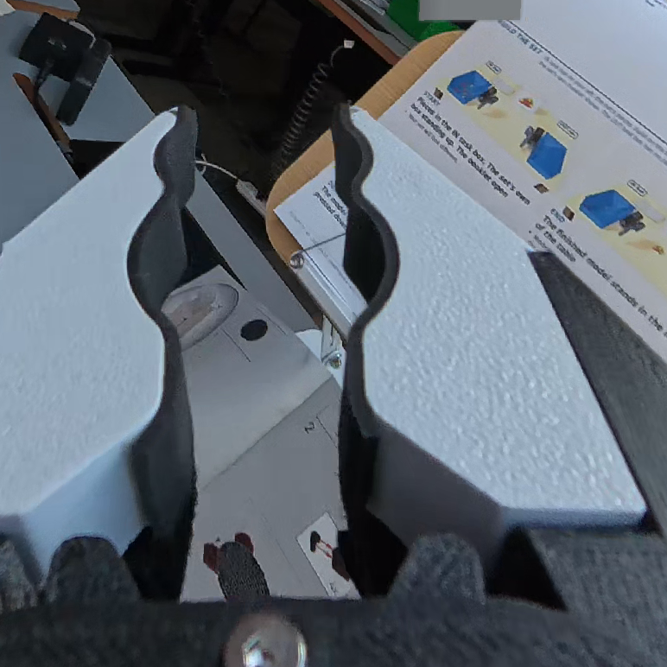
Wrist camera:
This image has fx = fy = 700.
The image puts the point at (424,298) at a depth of 89 mm.
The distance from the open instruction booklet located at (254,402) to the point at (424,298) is 344 mm.
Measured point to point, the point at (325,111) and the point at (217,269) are 2026 mm apart.
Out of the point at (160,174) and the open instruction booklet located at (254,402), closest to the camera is the point at (160,174).
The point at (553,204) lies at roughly 481 mm from the camera.
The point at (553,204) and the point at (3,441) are 460 mm apart.
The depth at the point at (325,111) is 2431 mm.
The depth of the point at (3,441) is 71 mm.
